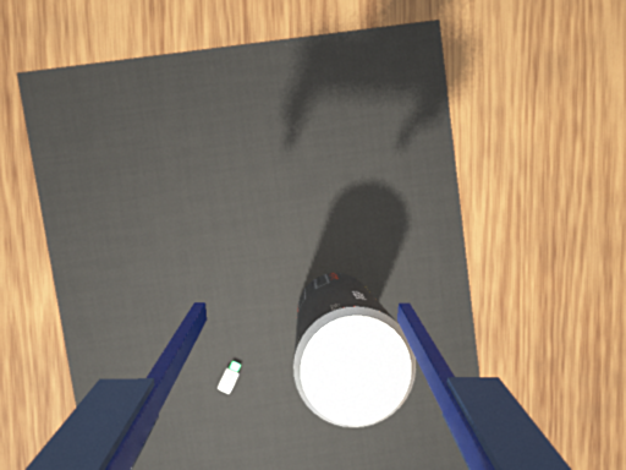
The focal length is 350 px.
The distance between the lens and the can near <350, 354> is 18.3 centimeters.
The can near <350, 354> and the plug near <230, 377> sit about 15.9 centimeters from each other.
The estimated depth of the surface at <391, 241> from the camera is 30.4 centimeters.
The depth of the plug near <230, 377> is 30.0 centimeters.
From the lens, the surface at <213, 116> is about 29.4 centimeters away.
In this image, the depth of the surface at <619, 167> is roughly 30.7 centimeters.
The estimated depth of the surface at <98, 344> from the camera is 30.1 centimeters.
